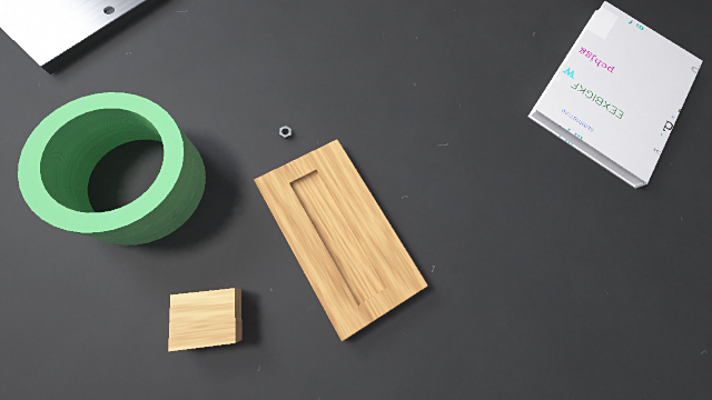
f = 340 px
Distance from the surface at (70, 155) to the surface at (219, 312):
15.9 centimeters
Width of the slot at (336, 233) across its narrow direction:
2.5 centimeters
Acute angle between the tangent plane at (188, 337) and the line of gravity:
90°
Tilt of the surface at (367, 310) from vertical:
90°
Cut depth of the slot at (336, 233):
0.4 centimeters
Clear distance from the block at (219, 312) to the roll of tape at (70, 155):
4.8 centimeters
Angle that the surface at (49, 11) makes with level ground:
0°
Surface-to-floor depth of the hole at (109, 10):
0.3 centimeters
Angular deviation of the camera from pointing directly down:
18°
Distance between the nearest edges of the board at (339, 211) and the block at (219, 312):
4.7 centimeters
